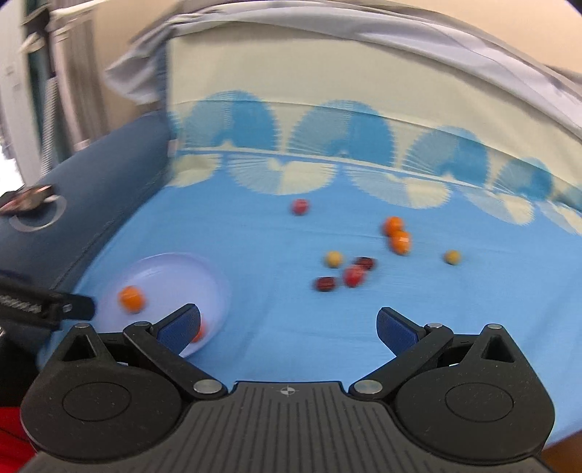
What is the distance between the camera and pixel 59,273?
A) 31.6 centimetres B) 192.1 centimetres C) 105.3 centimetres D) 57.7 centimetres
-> A
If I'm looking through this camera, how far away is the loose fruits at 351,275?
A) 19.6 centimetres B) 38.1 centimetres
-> B
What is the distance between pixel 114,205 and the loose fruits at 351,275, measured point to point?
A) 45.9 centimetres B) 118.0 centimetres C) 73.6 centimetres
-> A
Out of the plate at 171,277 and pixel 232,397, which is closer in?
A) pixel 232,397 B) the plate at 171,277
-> A
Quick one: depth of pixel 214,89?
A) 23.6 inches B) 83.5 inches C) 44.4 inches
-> A
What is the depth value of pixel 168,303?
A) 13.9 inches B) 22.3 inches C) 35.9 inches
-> A
